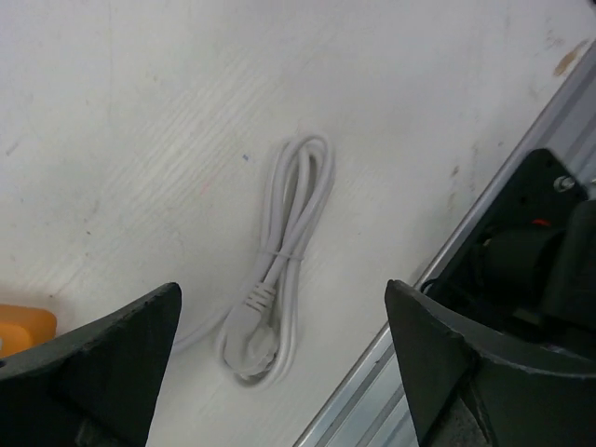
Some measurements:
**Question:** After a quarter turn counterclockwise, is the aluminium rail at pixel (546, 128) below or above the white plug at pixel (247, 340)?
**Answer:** Above

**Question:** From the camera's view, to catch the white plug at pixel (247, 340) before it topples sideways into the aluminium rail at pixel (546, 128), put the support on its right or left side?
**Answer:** Right

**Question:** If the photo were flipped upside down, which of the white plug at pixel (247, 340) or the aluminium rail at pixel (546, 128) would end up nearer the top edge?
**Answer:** The white plug

